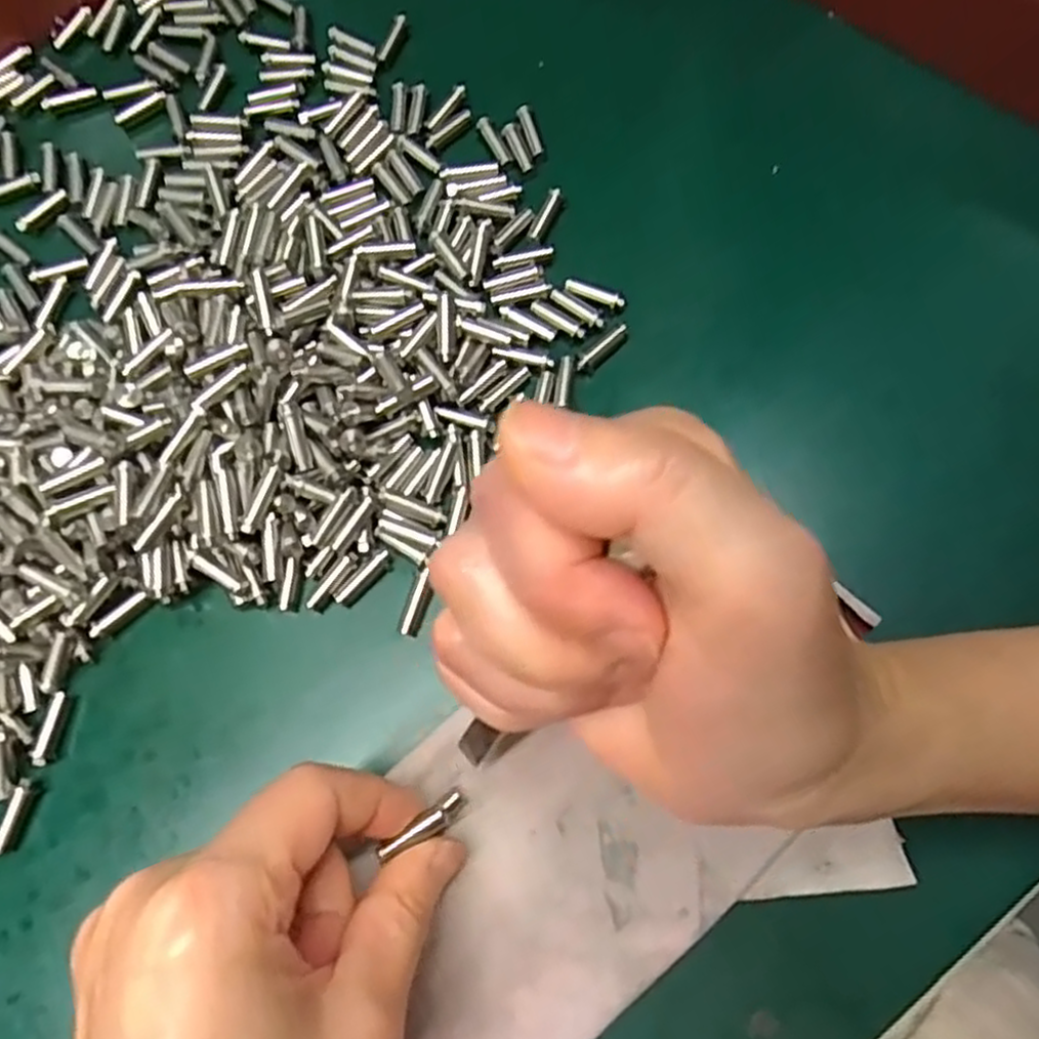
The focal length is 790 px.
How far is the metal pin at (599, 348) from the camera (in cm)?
25.4
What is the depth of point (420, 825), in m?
0.207
